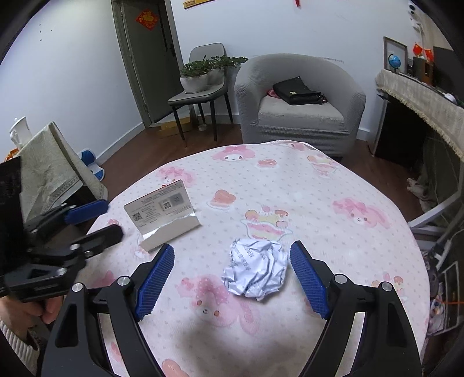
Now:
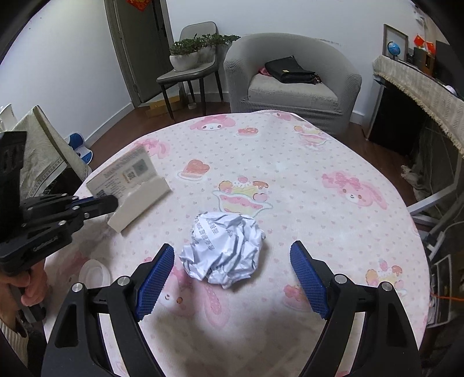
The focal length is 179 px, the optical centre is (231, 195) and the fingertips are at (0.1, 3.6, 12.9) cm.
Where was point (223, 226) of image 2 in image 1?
[257, 251]
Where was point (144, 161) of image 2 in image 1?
[180, 194]
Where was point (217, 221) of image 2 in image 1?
[252, 247]
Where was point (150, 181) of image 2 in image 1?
[185, 212]
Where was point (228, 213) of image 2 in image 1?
[259, 240]
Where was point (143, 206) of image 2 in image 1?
[177, 233]
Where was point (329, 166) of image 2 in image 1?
[339, 194]
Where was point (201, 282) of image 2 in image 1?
[237, 297]
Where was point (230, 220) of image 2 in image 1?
[262, 246]
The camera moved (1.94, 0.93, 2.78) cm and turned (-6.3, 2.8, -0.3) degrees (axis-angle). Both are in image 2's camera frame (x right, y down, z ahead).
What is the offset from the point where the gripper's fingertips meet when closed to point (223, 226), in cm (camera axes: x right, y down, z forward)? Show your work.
Same point in image 1: (257, 251)
Lens distortion: too large to triangulate
Depth ≈ 11.6 cm
Right of the camera = (x − centre x) × depth ÷ focal length = (223 − 231) × 11.6 ÷ 179 = -0.5 cm
Down from the camera = (y − centre y) × depth ÷ focal length = (226 − 195) × 11.6 ÷ 179 = 2.0 cm
From the fingertips = (right, down, depth) − fingertips = (-0.5, 2.0, 11.6) − (0.1, 3.6, 12.9) = (-0.6, -1.6, -1.3) cm
Between the fingers? no
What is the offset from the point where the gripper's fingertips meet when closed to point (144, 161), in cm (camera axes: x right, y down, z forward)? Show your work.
Same point in image 1: (180, 194)
Lens distortion: too large to triangulate
Depth ≈ 16.4 cm
Right of the camera ≈ -8.9 cm
Down from the camera ≈ -3.5 cm
From the fingertips = (right, down, depth) − fingertips = (-8.9, -3.5, 16.4) − (0.1, 3.6, 12.9) = (-9.0, -7.1, 3.5) cm
Between the fingers? no
